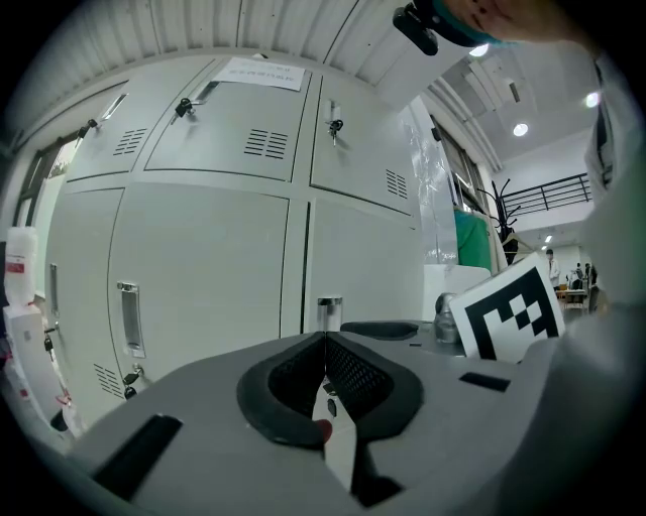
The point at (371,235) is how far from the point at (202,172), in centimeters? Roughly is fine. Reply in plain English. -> The point at (202,172) and the point at (371,235) are 30 centimetres apart.
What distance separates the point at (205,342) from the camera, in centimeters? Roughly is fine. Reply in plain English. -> Seen from the camera, the point at (205,342) lies at a depth of 16 centimetres.
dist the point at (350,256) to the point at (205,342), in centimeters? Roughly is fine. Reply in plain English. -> Measured in 3D, the distance from the point at (350,256) to the point at (205,342) is 25 centimetres.
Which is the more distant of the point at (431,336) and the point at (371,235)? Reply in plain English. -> For the point at (431,336) versus the point at (371,235), the deeper object is the point at (371,235).
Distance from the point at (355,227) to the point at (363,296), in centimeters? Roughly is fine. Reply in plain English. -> Going straight from the point at (363,296) to the point at (355,227) covers 12 centimetres.
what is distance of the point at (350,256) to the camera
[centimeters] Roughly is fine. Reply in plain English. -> The point at (350,256) is at a depth of 25 centimetres.
